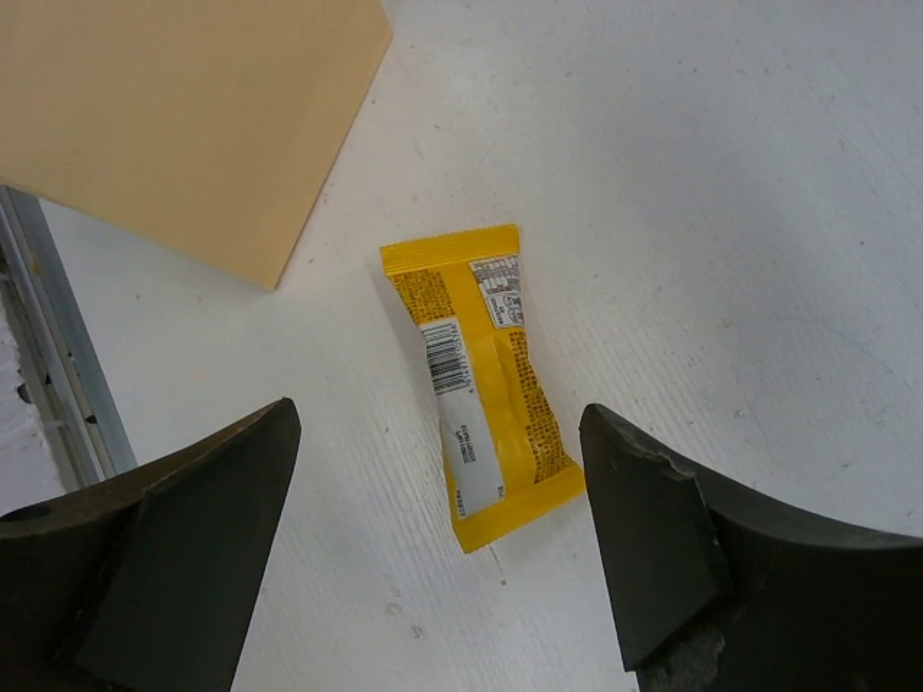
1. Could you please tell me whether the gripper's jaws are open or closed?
Open
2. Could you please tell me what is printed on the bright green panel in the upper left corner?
The panel in the upper left corner is tan rather than bright green, and no printing is visible on it.
3. Quick check: fingertips to the yellow wrapper @ (483,389), along the approach axis, how far? Tell me briefly.
Roughly 5.8 cm.
4. is the yellow wrapper @ (483,389) more right than the gripper fingers
yes
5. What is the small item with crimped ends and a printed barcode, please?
A packaged snack or similar wrapped item
